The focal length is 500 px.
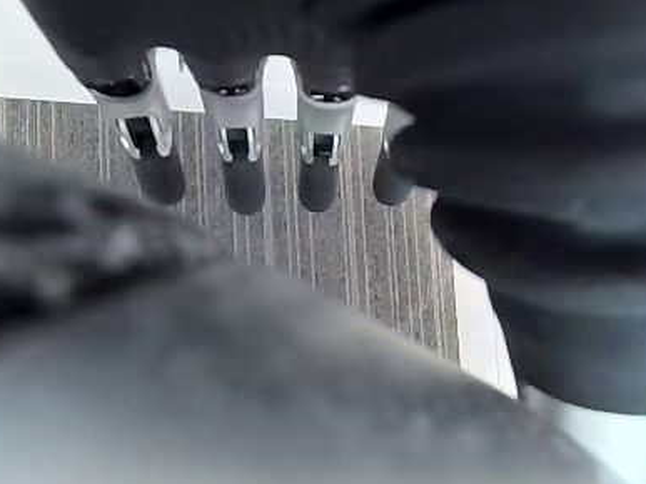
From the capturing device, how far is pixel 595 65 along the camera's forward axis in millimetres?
53

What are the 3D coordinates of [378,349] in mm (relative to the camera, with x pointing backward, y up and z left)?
(-103, -22, -11)

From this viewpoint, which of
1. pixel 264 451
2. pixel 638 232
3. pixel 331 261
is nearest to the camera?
pixel 638 232

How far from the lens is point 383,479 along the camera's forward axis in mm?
82

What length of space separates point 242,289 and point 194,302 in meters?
0.011

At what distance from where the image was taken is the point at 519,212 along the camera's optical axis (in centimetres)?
6.3

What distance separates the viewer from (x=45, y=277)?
96 millimetres

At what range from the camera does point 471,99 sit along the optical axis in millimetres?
64

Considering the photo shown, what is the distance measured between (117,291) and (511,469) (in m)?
0.078

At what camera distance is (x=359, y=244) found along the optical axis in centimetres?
69.4

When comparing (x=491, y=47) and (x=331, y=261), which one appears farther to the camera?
(x=331, y=261)

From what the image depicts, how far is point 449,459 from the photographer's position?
0.083 meters

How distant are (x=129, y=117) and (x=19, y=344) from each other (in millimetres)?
72

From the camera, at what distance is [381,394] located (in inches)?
3.65

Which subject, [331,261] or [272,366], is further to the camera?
[331,261]

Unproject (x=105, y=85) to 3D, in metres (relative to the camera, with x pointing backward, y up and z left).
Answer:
(-0.124, 0.036, 0.050)

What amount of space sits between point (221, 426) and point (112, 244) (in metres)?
0.046

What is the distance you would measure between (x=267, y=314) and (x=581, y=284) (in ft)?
0.203

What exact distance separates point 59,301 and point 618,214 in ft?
0.299

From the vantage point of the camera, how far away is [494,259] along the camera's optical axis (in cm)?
6.9

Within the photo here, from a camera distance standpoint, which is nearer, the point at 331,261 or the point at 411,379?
the point at 411,379

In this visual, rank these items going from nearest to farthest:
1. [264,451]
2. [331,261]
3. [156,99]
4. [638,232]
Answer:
[638,232]
[264,451]
[156,99]
[331,261]

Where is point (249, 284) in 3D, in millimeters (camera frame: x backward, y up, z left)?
(-111, -9, 16)
